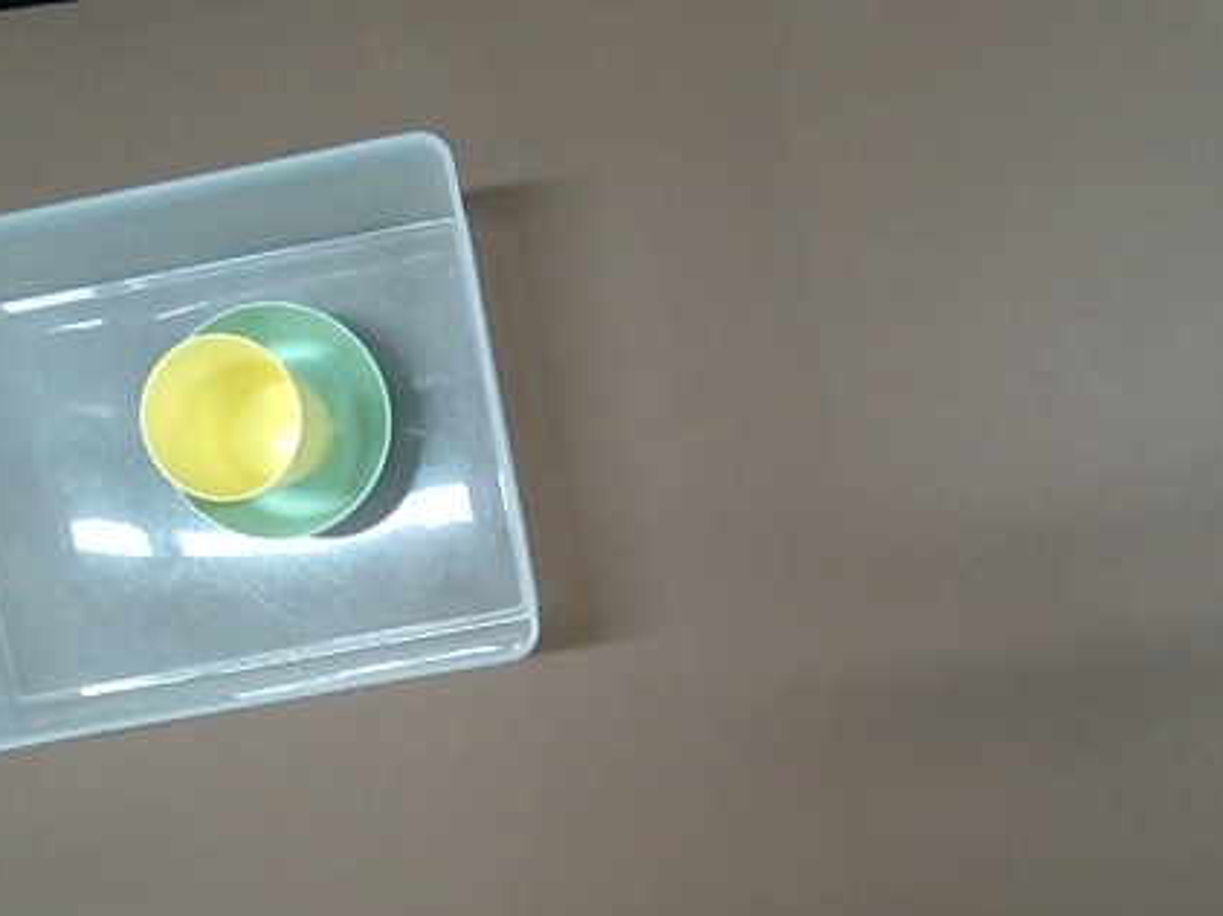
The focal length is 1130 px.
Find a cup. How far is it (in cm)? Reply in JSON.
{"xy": [233, 427], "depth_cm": 54.3}
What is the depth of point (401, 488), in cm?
60.8
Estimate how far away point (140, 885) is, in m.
0.62
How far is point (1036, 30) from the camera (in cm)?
59.0
